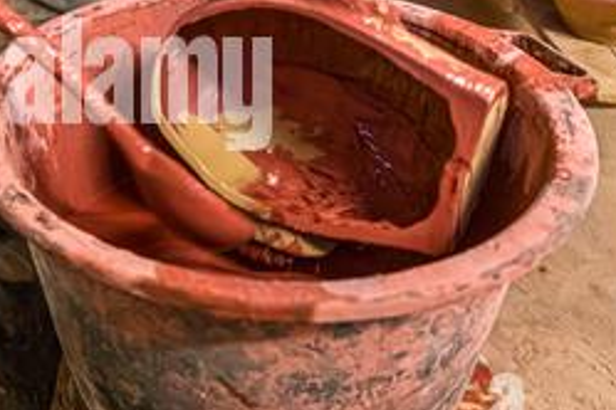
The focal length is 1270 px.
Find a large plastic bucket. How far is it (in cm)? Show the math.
Pixel: (270, 327)
Edge pixels: (53, 302), (577, 223)
Span in pixels = √((577 - 53)² + (302 - 223)²) = 530 px
True span ≈ 48.0 cm
Distance = focal length × true span / span in pixels = 1270 × 48.0 / 530 = 115.0 cm
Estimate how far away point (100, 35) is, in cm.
137.3
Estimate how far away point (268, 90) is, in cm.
141.4
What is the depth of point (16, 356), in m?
1.604
